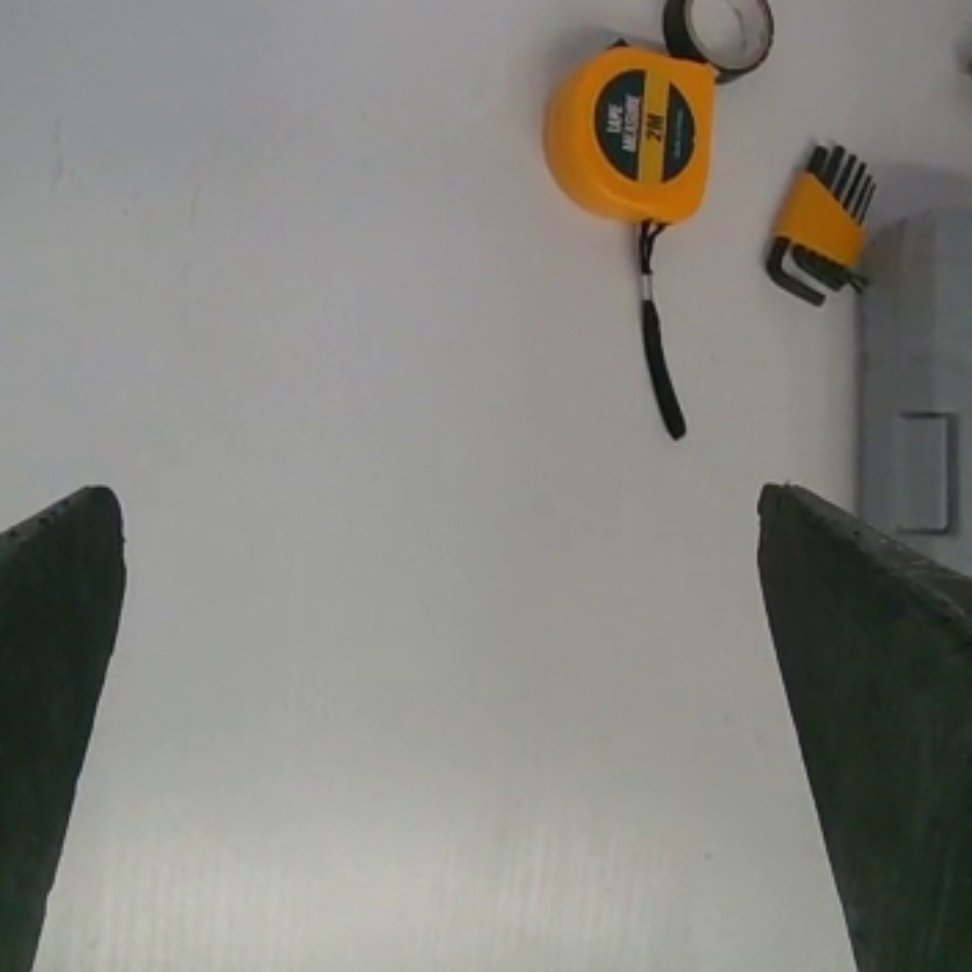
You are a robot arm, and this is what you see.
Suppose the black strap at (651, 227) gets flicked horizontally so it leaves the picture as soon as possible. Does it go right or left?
right
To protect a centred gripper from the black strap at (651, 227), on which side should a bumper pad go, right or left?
right
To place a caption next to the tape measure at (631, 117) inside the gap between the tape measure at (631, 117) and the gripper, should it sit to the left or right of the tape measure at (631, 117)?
left
